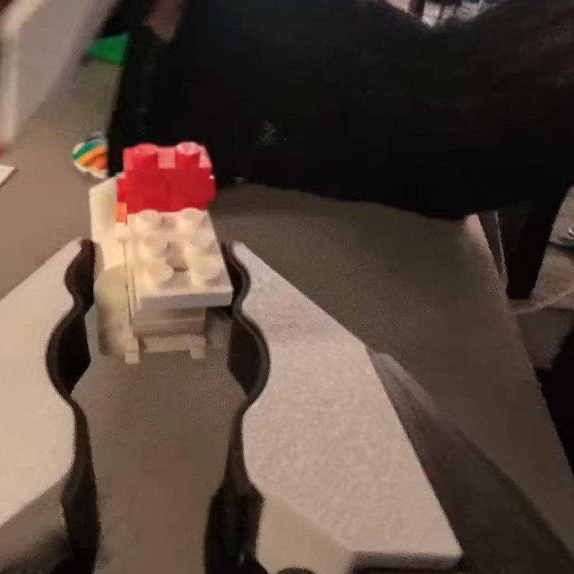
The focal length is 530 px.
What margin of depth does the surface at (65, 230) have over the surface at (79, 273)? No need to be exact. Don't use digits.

Seventeen centimetres

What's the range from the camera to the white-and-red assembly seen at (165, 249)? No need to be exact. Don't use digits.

Nine centimetres

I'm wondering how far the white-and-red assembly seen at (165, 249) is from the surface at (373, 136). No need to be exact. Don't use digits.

Twenty-four centimetres

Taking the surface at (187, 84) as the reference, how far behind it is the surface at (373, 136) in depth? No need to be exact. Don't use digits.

Four centimetres

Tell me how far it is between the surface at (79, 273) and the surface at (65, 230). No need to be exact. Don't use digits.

Nineteen centimetres

